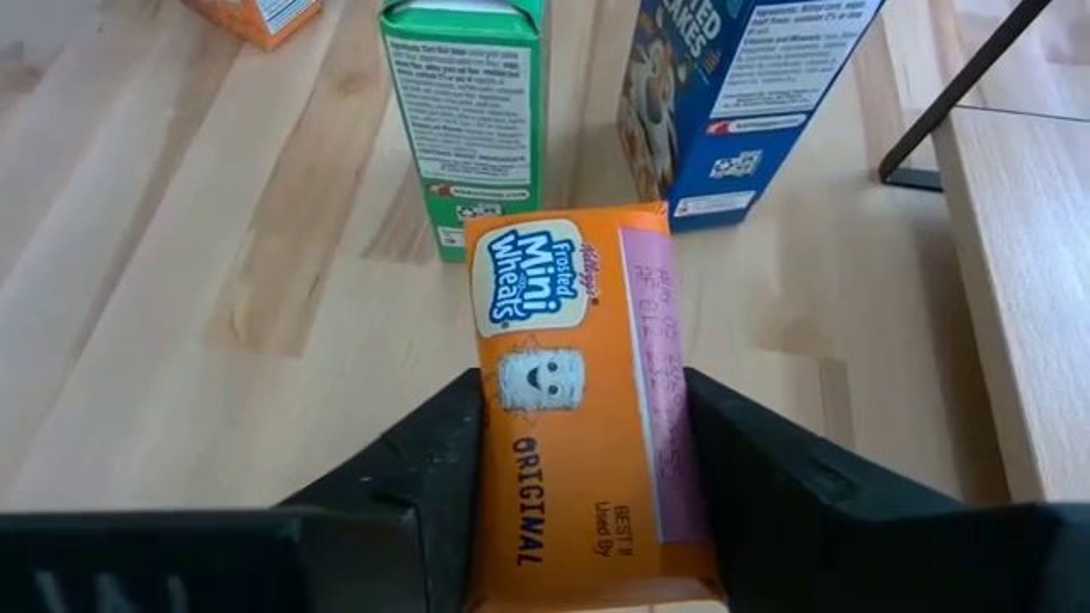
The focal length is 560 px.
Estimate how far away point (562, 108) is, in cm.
28.3
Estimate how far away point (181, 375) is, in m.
0.216
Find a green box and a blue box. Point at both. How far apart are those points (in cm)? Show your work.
Green box: pixel (464, 111), depth ≈ 15.7 cm
Blue box: pixel (733, 94), depth ≈ 17.5 cm
Gap across the image ≈ 8.3 cm
Depth gap = 17.5 − 15.7 = 1.8 cm
Straight-line distance = √(gap across the image² + depth gap²) = √(8.3² + 1.8²) = 8.5 cm
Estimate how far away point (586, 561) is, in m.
0.083
